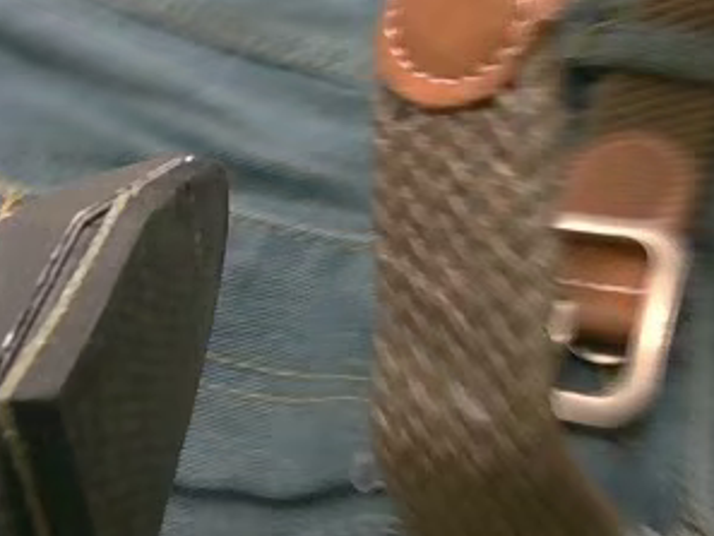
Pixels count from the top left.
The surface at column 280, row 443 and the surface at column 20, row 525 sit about 5.3 in from each other.
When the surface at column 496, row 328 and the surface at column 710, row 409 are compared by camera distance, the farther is the surface at column 710, row 409.
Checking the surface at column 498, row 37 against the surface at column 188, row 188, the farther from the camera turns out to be the surface at column 498, row 37.
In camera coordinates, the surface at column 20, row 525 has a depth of 2.7 in.
